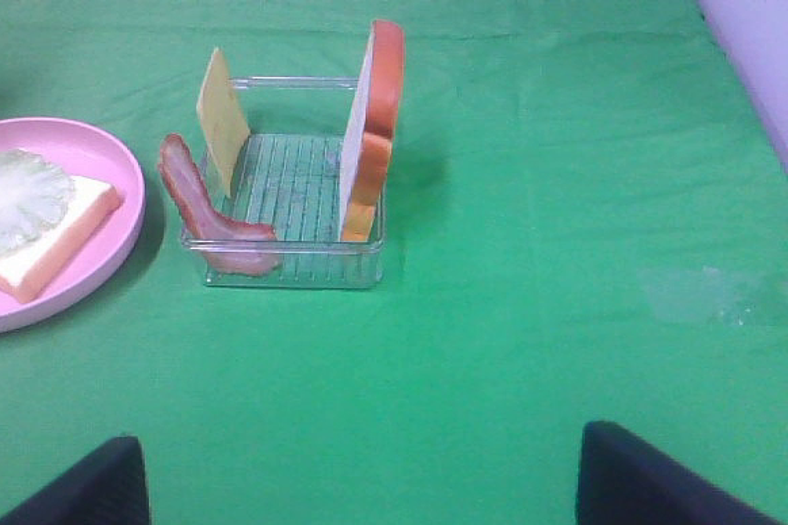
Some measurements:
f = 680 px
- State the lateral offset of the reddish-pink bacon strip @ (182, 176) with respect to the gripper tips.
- 10.3cm to the left
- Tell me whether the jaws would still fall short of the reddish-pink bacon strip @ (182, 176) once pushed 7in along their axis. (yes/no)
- yes
